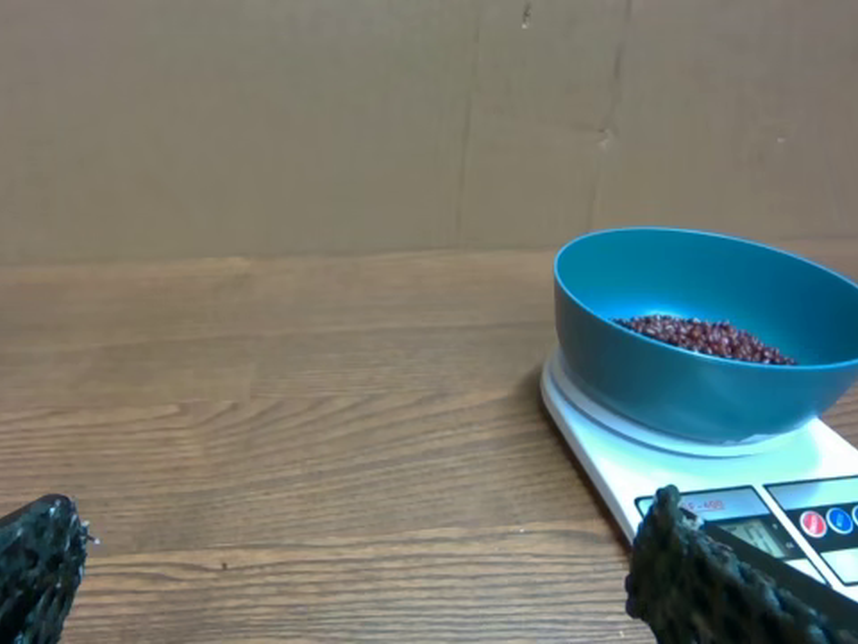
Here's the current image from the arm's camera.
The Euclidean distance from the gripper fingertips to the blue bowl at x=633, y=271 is 36.4 cm.
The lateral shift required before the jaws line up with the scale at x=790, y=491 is 22.2 cm right.
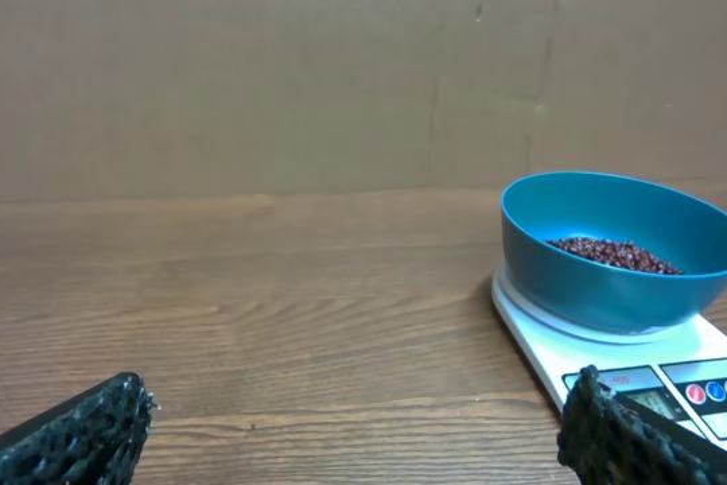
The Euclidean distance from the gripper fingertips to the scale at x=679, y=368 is 30.7 cm.
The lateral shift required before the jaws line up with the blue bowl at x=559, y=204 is 18.1 cm right.
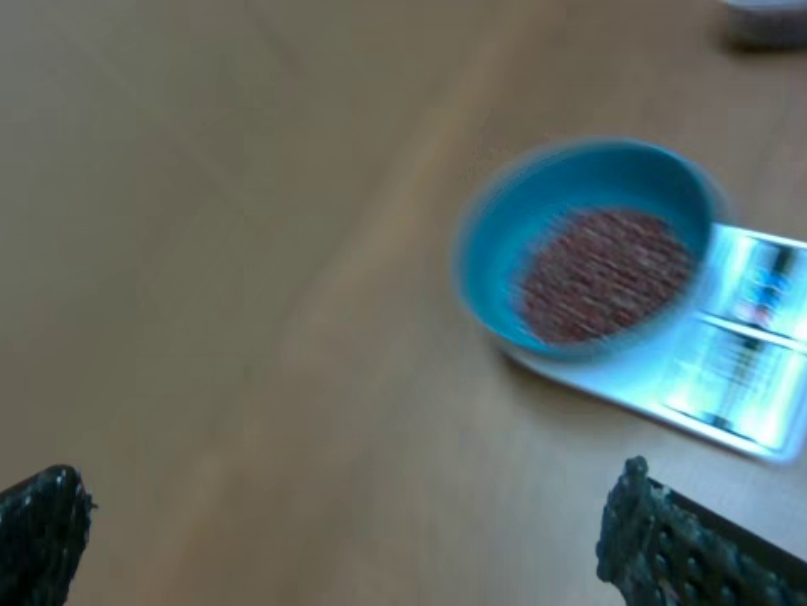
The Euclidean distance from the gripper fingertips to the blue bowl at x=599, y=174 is 38.8 cm.
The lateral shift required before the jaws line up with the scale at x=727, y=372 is 24.7 cm right.
